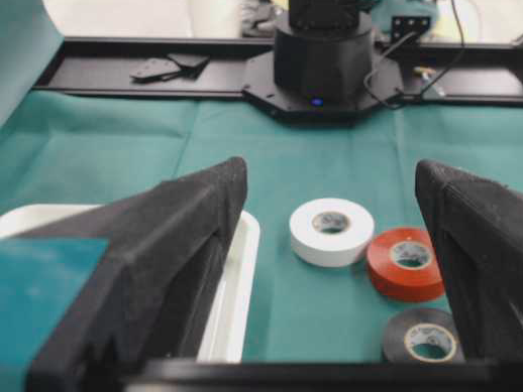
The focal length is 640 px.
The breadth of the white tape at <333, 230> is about 7.3 centimeters.
